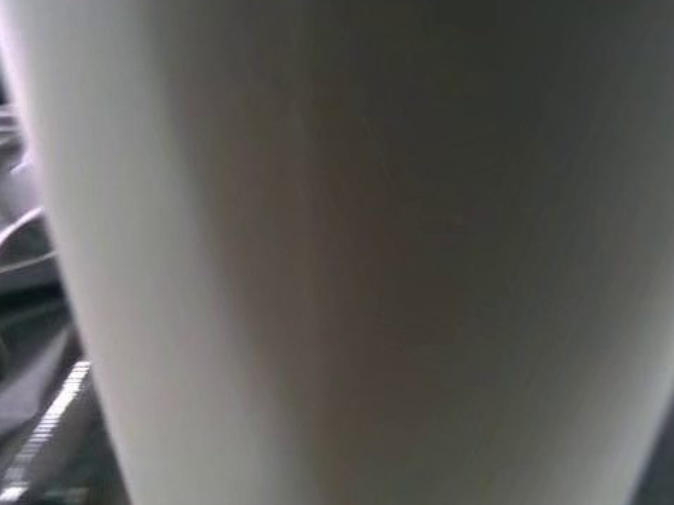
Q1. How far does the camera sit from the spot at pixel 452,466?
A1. approximately 5.2 cm

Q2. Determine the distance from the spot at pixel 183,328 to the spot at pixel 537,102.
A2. approximately 3.3 cm

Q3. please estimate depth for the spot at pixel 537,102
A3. approximately 3.8 cm

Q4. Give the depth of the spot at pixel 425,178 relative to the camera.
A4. approximately 3.9 cm

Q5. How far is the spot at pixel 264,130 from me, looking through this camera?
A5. approximately 4.0 cm

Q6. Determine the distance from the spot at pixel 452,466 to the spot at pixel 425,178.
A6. approximately 2.8 cm

